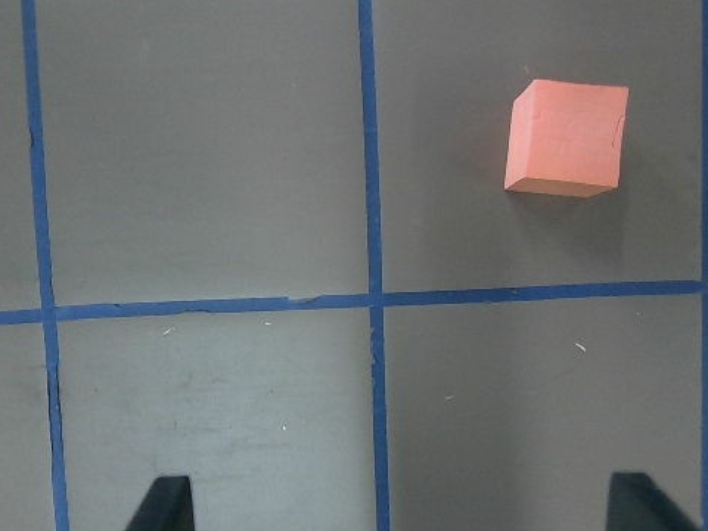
- teleop check: sideways distance from claw to the orange block? Roughly is fine. Don't use digits.
- right five inches
- Estimate the vertical offset, in the gripper's own frame, from the end-effector axis to the orange block. Roughly is fine. Don't use digits.
- up four inches
- At what distance from the camera does the orange block appear? Roughly is fine. Don't use digits.
- seventeen inches
